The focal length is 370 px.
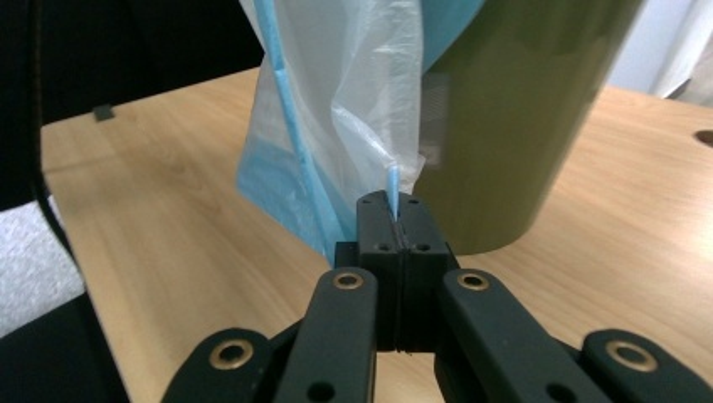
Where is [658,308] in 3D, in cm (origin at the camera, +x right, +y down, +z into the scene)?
(17.7, 6.2, 21.1)

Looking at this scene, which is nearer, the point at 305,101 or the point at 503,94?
the point at 305,101

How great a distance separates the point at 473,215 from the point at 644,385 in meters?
0.177

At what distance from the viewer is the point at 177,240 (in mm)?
268

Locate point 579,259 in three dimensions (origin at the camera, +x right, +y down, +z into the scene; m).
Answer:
(0.150, 0.038, 0.243)

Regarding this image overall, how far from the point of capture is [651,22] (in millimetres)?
1390

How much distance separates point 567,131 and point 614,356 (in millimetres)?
180

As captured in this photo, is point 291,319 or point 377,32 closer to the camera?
point 377,32

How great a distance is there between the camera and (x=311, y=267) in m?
0.244

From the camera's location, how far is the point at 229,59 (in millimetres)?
1238

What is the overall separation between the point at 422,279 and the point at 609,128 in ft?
1.351

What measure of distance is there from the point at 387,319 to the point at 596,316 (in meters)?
0.186

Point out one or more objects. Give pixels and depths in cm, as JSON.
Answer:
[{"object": "bin", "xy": [513, 118], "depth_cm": 18.3}]

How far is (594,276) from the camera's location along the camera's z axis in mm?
231

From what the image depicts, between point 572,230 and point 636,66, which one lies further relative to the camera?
point 636,66

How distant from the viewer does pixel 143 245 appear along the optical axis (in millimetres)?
265

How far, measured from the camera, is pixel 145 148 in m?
0.383

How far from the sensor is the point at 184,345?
7.93 inches
